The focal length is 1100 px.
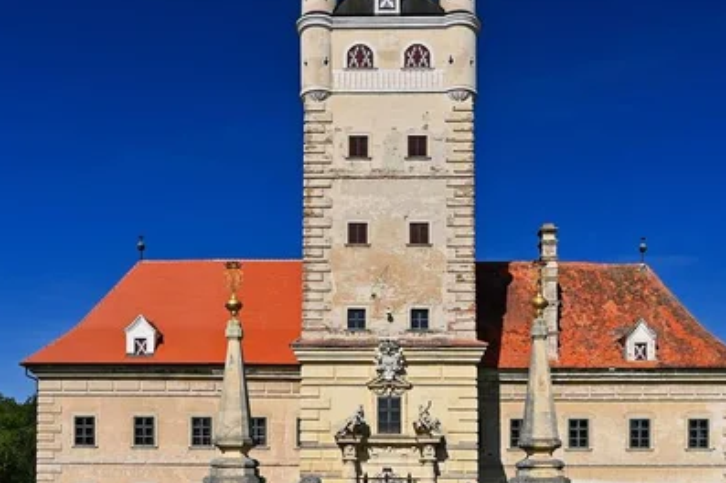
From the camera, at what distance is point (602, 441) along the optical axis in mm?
36860

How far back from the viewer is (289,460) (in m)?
37.1

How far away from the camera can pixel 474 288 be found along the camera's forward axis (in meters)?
35.7

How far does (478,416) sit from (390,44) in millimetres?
12576

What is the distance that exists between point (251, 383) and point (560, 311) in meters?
11.2

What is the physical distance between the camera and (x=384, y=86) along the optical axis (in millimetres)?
36279

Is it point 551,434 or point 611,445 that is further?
point 611,445

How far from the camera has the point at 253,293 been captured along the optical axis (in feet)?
134

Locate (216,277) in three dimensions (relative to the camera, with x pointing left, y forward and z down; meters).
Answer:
(5.47, 41.31, 1.33)

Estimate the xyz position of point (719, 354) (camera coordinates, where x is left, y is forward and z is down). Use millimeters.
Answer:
(-12249, 37443, 3862)

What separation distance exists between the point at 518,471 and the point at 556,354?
456 inches

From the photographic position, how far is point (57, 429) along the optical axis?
1484 inches

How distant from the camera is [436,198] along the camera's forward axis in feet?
118

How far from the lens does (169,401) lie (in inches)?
1483

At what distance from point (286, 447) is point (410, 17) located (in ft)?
49.2

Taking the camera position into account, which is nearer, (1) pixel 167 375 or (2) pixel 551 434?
(2) pixel 551 434

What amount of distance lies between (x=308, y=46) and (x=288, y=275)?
365 inches

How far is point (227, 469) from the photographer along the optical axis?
26667 millimetres

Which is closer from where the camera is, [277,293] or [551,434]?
[551,434]

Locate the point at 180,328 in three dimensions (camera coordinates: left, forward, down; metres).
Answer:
(6.46, 39.05, 3.07)

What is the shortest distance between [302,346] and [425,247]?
5069 millimetres
